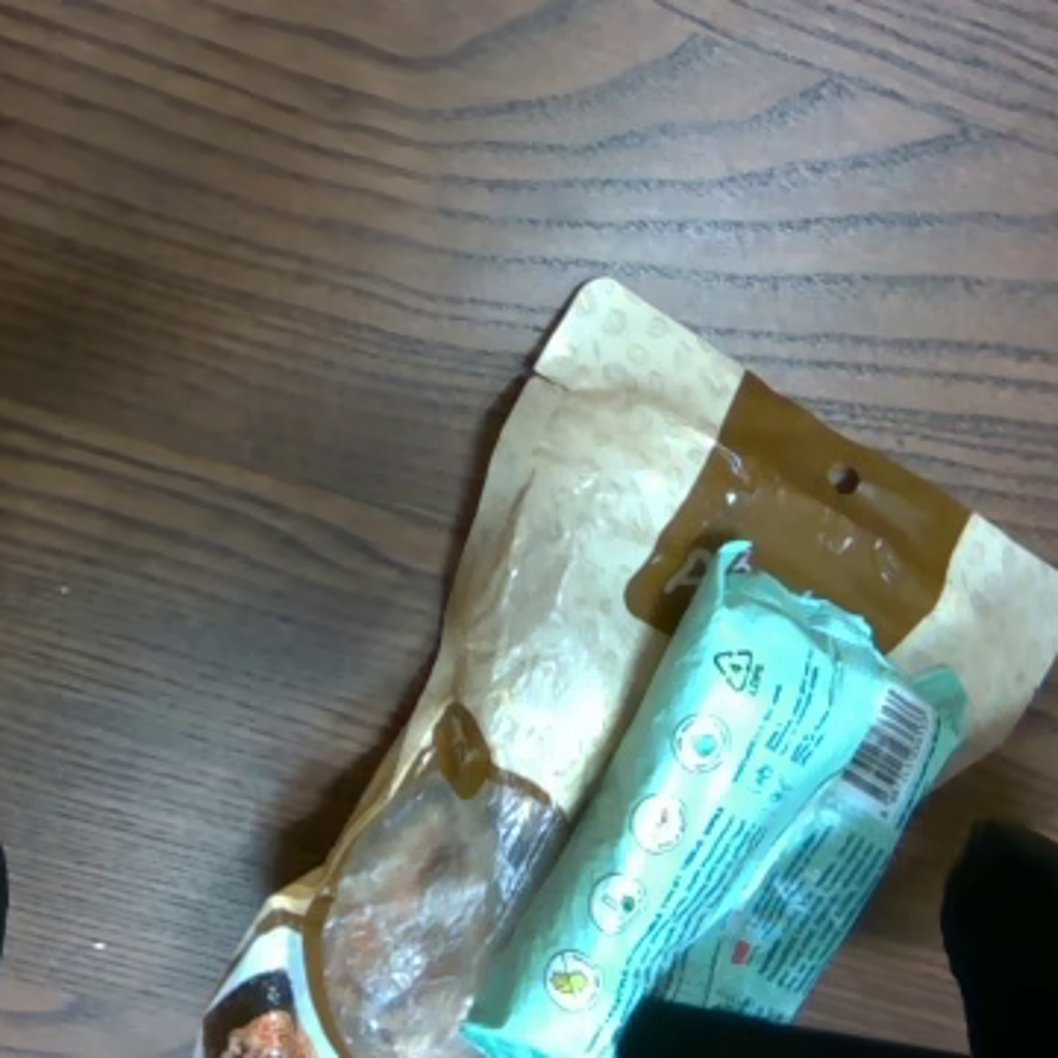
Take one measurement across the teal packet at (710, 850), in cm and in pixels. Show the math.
Real size ≈ 6.5 cm
Edges: (596, 788), (846, 924)
Apparent size = sqrt((846 - 596)^2 + (924 - 788)^2) = 285 px
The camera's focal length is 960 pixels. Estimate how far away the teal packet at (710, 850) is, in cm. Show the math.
Depth = focal length * real size / apparent size = 960 * 6.5 / 285 = 21.9 cm
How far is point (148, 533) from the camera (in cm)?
23.3
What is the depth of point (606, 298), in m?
0.218
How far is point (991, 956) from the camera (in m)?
0.087
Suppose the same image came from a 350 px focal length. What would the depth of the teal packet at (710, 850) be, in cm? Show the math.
Depth = focal length * real size / apparent size = 350 * 6.5 / 285 = 8.0 cm
